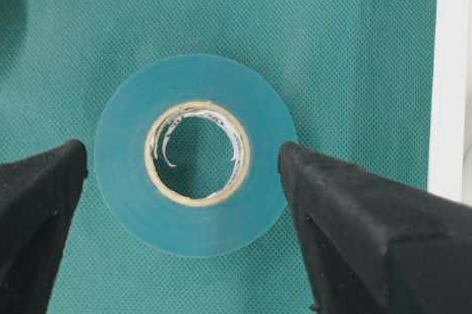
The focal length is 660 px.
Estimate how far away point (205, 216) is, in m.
0.227
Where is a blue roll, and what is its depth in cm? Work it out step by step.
Position in the image: (212, 87)
Edges: (176, 254), (210, 55)
Apparent size = sqrt((210 - 176)^2 + (254 - 55)^2) = 202 px
Physical size ≈ 7.1 cm
Distance from the camera = focal length * physical size / apparent size = 660 * 7.1 / 202 = 23.2 cm
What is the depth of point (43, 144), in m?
0.242
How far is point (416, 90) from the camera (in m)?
0.256
